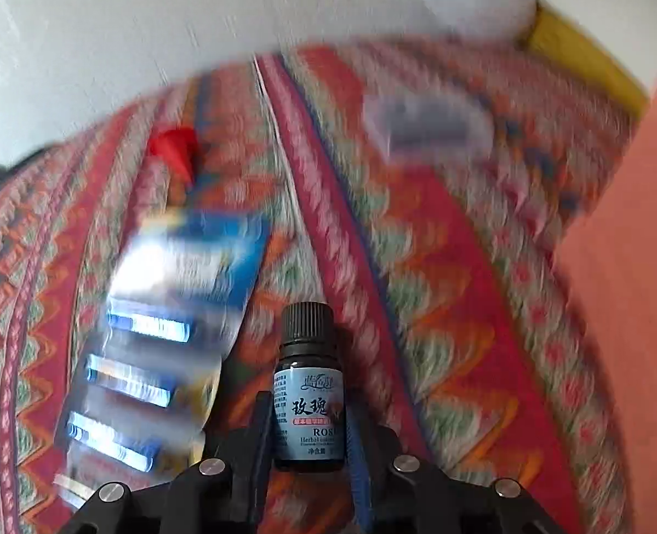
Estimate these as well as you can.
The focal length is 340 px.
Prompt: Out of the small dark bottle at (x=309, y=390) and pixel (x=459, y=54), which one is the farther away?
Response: pixel (x=459, y=54)

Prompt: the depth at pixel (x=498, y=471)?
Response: 4.5 inches

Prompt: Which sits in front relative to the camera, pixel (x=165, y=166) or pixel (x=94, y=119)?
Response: pixel (x=165, y=166)

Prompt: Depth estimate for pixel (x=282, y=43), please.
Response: 15.6 inches

